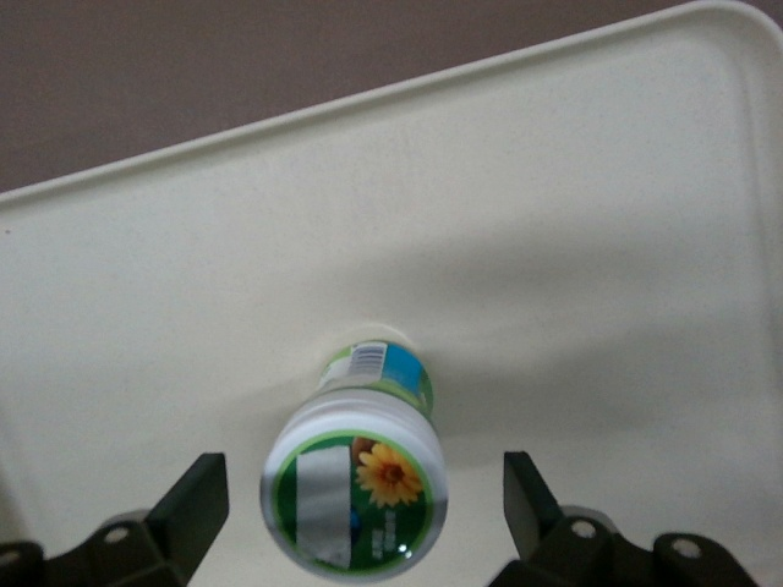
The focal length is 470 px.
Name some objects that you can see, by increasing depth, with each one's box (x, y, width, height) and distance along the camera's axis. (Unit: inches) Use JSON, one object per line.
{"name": "white plastic bottle", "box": [261, 341, 187, 241], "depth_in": 5.2}
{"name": "white tray", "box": [0, 2, 783, 585], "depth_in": 7.9}

